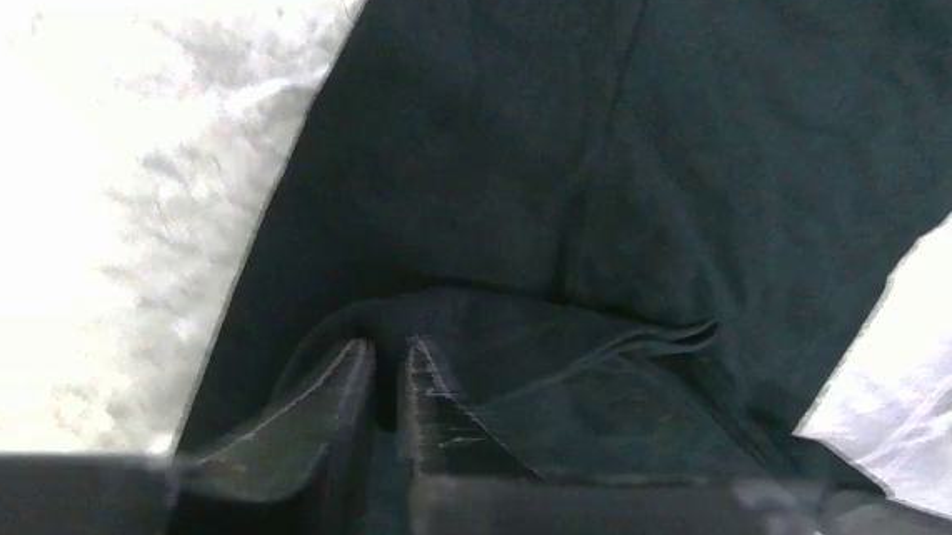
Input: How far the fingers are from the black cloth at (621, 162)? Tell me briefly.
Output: Right now, the black cloth at (621, 162) is 0.106 m from the gripper tips.
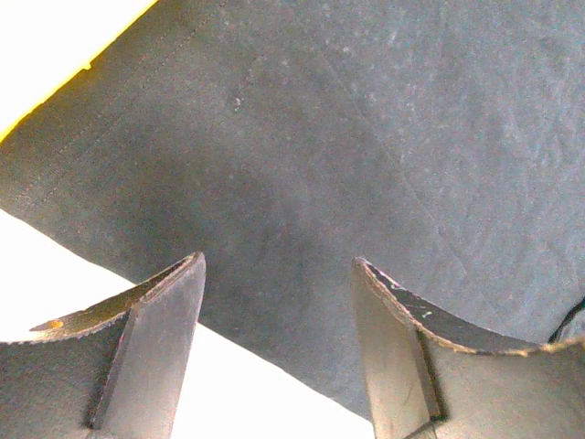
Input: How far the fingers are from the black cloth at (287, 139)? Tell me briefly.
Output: Right now, the black cloth at (287, 139) is 0.061 m from the gripper tips.
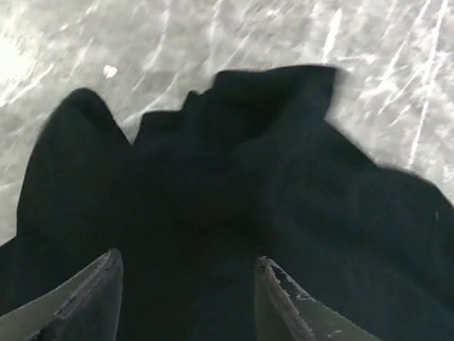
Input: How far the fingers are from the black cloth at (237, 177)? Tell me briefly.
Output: Right now, the black cloth at (237, 177) is 0.173 m from the gripper tips.
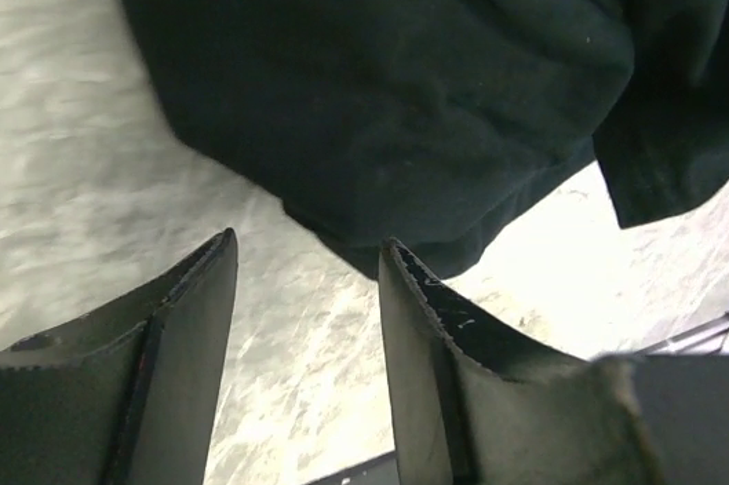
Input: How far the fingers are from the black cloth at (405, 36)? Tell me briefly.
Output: Right now, the black cloth at (405, 36) is 0.064 m from the gripper tips.
